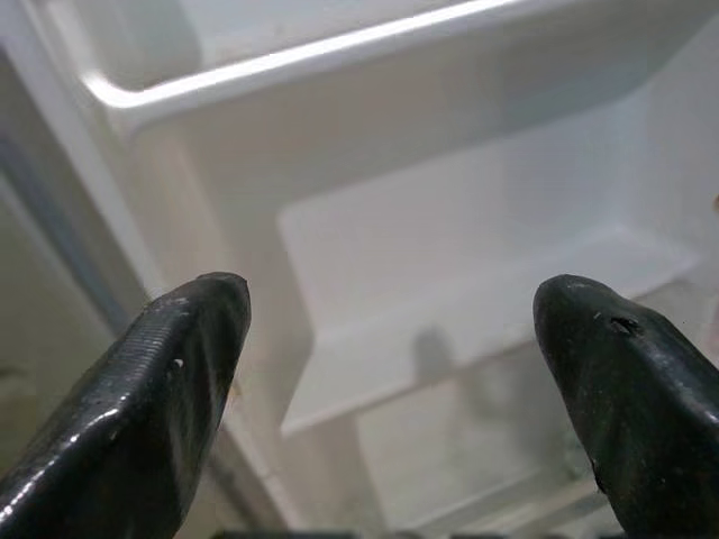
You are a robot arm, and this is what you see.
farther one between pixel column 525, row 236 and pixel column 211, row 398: pixel column 525, row 236
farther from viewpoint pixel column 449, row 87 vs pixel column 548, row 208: pixel column 548, row 208
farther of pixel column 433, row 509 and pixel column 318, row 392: pixel column 433, row 509
